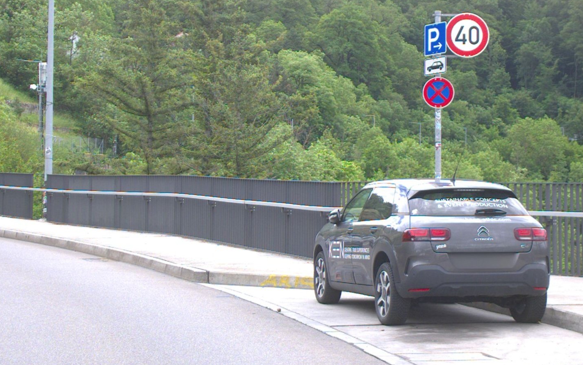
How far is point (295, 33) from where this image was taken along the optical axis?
156 feet

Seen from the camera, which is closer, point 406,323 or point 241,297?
point 406,323

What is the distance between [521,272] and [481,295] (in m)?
0.46

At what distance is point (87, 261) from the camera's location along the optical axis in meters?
24.3

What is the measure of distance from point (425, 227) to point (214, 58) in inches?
1298

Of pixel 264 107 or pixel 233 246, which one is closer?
pixel 233 246

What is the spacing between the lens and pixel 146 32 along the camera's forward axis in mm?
53719

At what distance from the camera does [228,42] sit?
4543 centimetres

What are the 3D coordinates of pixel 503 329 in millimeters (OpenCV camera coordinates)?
(2124, 1461, 14116)

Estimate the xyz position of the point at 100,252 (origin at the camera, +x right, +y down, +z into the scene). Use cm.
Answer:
(-367, 132, 2680)

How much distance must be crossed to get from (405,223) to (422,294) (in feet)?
2.96

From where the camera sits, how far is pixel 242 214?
27426mm

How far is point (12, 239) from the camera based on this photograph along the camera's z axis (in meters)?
30.9

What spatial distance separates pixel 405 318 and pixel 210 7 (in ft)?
110

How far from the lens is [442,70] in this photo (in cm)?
1895

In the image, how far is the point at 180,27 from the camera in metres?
48.3

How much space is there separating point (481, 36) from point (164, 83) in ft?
110

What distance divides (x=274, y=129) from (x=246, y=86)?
5.20 ft

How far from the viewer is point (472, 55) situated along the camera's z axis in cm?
1885

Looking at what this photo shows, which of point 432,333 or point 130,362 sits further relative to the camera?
point 432,333

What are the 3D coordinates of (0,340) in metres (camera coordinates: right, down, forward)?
(-2.66, 1.44, 12.76)

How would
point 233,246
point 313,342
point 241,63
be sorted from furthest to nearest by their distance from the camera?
point 241,63
point 233,246
point 313,342

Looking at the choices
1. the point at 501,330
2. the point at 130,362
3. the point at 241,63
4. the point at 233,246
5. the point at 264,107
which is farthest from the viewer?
the point at 241,63
